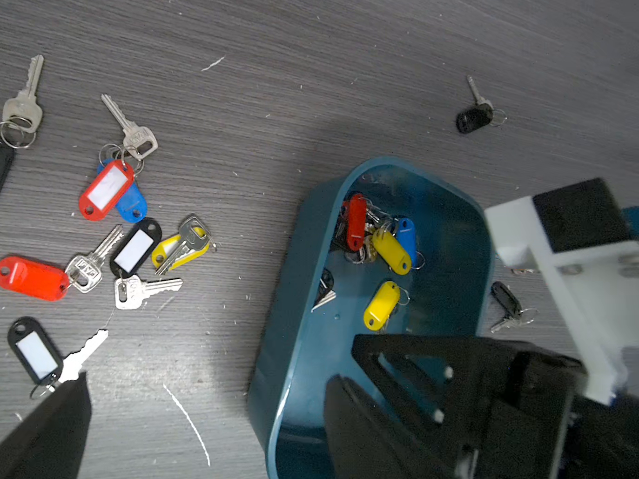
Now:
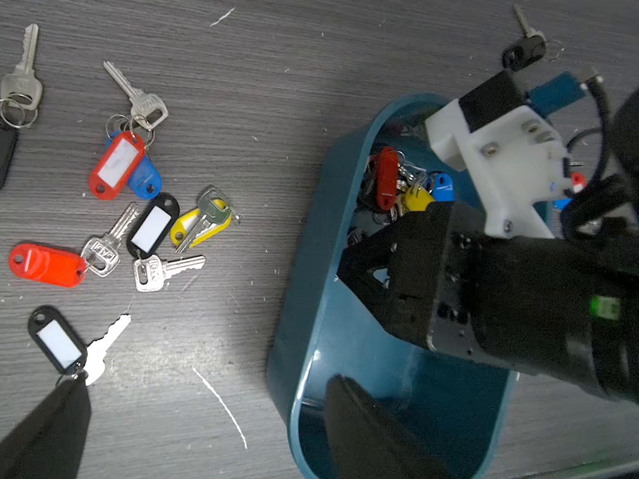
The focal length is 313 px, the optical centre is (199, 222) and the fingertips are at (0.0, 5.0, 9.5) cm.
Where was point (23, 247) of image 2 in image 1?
[10, 260]
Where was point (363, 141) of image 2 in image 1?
[339, 189]
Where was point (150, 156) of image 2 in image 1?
[138, 183]
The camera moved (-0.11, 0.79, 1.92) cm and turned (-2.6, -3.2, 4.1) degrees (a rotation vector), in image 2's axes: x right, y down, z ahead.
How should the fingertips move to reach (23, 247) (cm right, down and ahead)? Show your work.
Match in image 1: (10, 260)
Lens distortion: small
Corrected for the turn = (10, 260) rotated by (2.6, 3.2, -4.1) degrees = (37, 257)
Shift in x = 37 − 23 = 14 px
Pixels from centre = 37 − 199 = -162 px
Depth = (focal length × move right − pixels from centre × move ahead) ÷ shift = (313 × (-0.11) − (-162) × 1.92) ÷ 14 = (-34.43 − (-311.04)) ÷ 14 = 276.61 ÷ 14 = 19.8 cm
Right of the camera = (x − centre x) × depth ÷ focal length = (23 − 199) × 19.8 ÷ 313 = -11.1 cm
Down from the camera = (y − centre y) × depth ÷ focal length = (247 − 222) × 19.8 ÷ 313 = 1.6 cm
Offset = (right, down, depth) − fingertips = (-11.1, 1.6, 19.8) − (0.0, 5.0, 9.5) = (-11.1, -3.4, 10.3) cm
Between the fingers? no
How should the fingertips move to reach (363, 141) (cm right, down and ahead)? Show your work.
Match in image 1: (339, 189)
Lens distortion: small, but non-square pixels can throw off triangulation
Depth by eye ≈ 18.9 cm
Right of the camera ≈ 9.9 cm
Down from the camera ≈ -4.6 cm
Offset = (right, down, depth) − fingertips = (9.9, -4.6, 18.9) − (0.0, 5.0, 9.5) = (9.9, -9.6, 9.4) cm
Between the fingers? no
